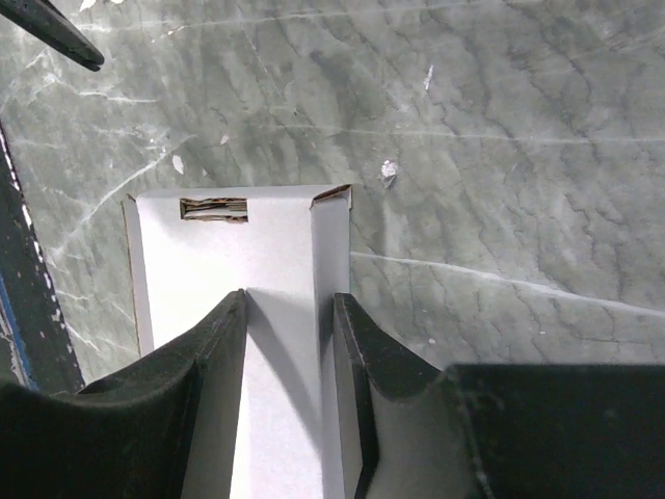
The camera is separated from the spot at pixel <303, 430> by 146 mm.
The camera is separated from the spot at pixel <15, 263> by 278 mm.
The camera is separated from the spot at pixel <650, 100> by 108 mm.
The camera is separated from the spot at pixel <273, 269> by 139 mm.
